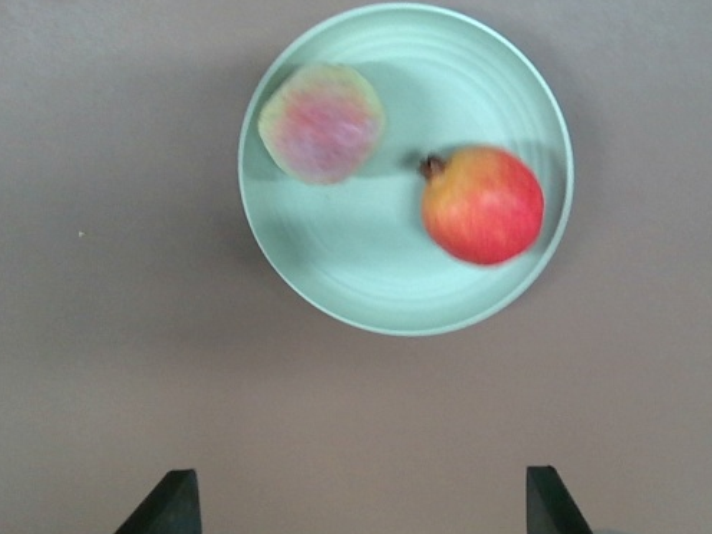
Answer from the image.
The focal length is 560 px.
### distance from camera to the spot at pixel (372,376)? Report lengths in cm.
about 46.2 cm

### Nearer to camera: the spot at pixel (267,381), or the spot at pixel (315,124)?
the spot at pixel (315,124)

### What is the depth value of the spot at pixel (501,25)? Report lengths in cm.
about 35.2 cm

### Determine the distance from the spot at pixel (600,297) to the spot at pixel (372,376). Report lengths in cm.
about 19.2 cm

